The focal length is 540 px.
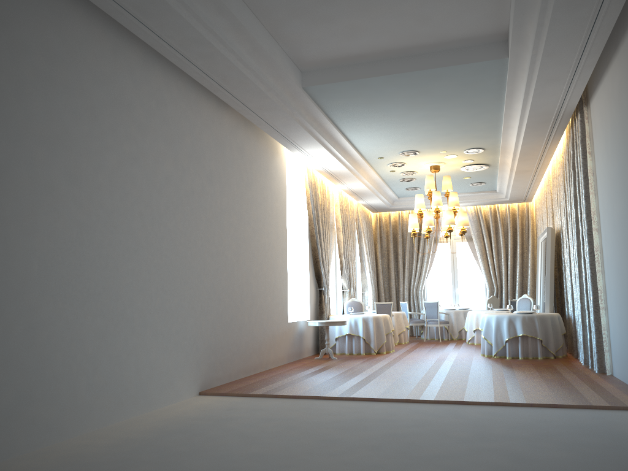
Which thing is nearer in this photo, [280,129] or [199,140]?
[199,140]

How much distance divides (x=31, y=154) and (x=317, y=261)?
26.2 ft

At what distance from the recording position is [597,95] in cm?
792

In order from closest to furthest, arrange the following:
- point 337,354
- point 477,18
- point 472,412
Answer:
point 472,412 → point 477,18 → point 337,354

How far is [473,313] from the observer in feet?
45.5

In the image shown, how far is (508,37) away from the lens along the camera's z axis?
7153 millimetres

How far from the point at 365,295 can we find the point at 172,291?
10.8m

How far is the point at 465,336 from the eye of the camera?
15.4 m

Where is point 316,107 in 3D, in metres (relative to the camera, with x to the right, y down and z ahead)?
(0.04, -2.08, 8.79)

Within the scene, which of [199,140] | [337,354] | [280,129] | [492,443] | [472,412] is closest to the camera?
[492,443]

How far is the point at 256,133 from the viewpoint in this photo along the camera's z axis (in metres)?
9.53

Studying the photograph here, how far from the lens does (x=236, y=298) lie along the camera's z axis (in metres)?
8.39

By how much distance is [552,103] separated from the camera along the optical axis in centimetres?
825

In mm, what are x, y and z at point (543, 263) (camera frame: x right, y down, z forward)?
(5446, 663, 12931)

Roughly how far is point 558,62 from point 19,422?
22.9ft

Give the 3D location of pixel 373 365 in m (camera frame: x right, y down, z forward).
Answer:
(1.07, 2.33, 9.78)

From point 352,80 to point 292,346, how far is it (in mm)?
5319

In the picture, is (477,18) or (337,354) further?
(337,354)

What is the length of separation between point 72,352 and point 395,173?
33.0 feet

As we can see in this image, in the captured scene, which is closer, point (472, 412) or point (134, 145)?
point (472, 412)

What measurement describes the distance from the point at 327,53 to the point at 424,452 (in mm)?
5378

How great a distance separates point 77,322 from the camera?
16.8 ft

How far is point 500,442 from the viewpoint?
452 cm
